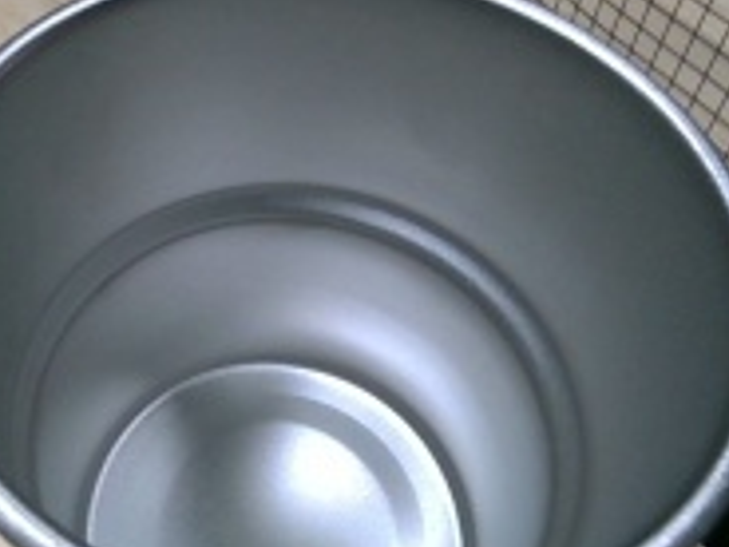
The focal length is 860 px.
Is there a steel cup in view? Yes.
